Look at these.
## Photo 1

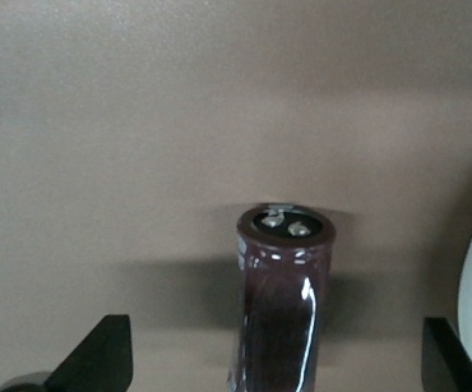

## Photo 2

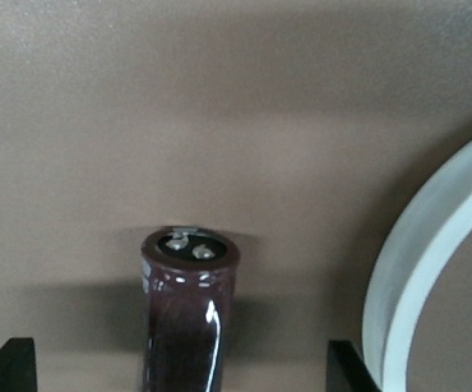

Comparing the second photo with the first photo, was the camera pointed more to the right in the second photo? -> Yes
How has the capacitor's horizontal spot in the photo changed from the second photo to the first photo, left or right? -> Right
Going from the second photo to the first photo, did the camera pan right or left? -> Left
